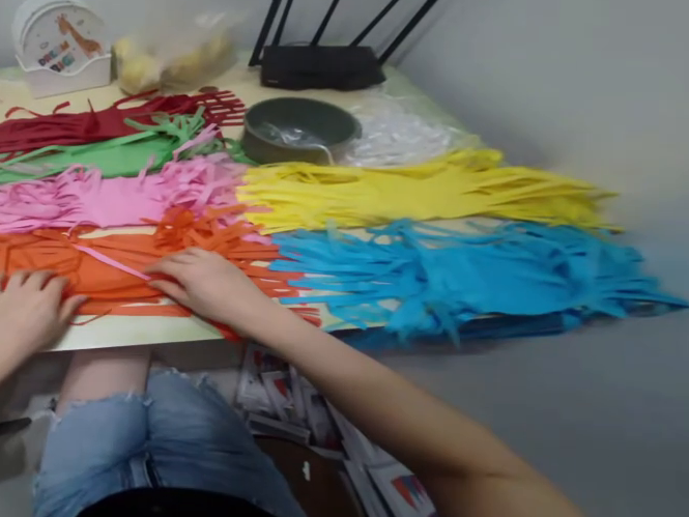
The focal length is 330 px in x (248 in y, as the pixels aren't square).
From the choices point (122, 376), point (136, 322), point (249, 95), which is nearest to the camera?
point (136, 322)

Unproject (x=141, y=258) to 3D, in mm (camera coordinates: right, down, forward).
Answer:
(-205, -3, 372)

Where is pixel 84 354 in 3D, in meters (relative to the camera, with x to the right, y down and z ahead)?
(-0.330, 0.201, 0.407)

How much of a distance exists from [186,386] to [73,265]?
0.325 meters

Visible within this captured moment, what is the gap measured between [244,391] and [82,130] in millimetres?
1088

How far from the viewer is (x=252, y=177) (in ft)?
1.764

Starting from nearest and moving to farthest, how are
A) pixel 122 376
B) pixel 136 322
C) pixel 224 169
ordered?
pixel 136 322 → pixel 122 376 → pixel 224 169

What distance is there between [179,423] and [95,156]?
0.554 meters

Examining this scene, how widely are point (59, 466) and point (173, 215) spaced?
1.538 ft

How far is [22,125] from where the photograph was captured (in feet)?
1.336

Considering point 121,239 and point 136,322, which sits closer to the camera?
point 136,322

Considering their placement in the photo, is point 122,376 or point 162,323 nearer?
point 162,323

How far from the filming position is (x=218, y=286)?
32.8cm

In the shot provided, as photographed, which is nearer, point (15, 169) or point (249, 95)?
point (15, 169)

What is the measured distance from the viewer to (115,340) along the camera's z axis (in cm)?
31.4

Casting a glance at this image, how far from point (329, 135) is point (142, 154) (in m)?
0.313

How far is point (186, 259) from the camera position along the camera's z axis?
34.2cm

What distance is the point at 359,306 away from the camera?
1.623 feet

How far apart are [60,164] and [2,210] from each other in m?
0.142

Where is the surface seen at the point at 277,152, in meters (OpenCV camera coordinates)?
(-0.083, -0.219, 0.583)

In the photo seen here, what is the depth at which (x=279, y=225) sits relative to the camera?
507mm

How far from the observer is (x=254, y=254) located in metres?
0.468

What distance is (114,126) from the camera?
504 millimetres
